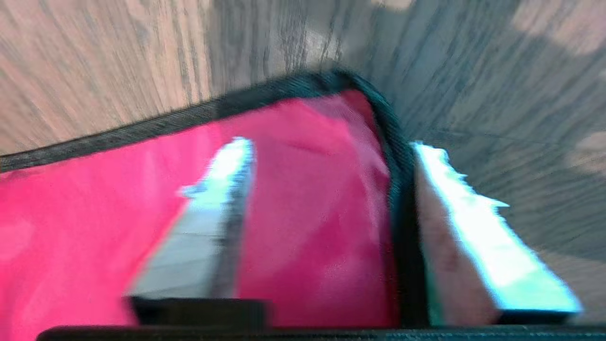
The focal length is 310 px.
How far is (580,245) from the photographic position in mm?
211

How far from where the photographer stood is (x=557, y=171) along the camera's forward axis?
156 millimetres

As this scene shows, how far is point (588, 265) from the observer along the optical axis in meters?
0.234

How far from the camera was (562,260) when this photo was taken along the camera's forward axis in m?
0.231

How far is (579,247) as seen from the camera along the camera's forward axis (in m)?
0.215

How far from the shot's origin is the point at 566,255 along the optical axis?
22.4cm

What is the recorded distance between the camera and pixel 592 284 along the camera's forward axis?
0.855 ft
